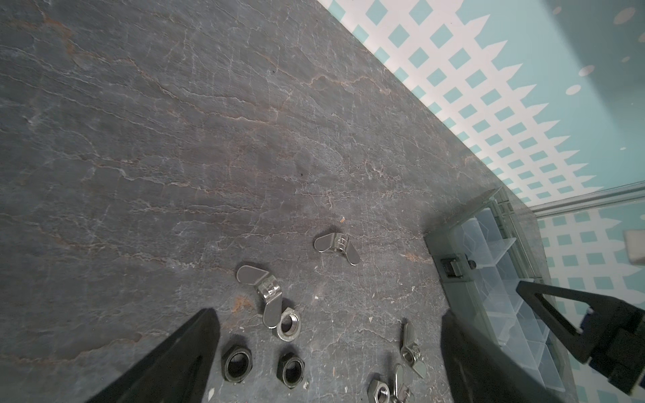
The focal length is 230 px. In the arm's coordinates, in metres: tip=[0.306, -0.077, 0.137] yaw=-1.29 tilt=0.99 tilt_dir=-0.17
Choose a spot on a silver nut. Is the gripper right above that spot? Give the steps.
Silver nut: at (290, 324)
Where the gripper would land: (241, 309)
Error right in the picture ≈ 0.045 m
Error up in the picture ≈ -0.013 m
Picture right, in the arm's axes = (cos(yaw), sin(yaw)) = (cos(-1.29), sin(-1.29)) = (0.277, -0.961)
Picture up, in the arm's axes = (-sin(yaw), cos(yaw)) = (0.961, 0.277)
Move = error right × picture right + error up × picture up = 0.045 × (0.277, -0.961) + (-0.013) × (0.961, 0.277) = (0.000, -0.047) m
Target = tip + move = (0.306, -0.077) + (0.000, -0.047) = (0.306, -0.124) m
Length of the move = √(0.000² + (-0.047)²) = 0.047 m
Lined up (within 0.02 m)? 0.047 ≥ 0.02, so no
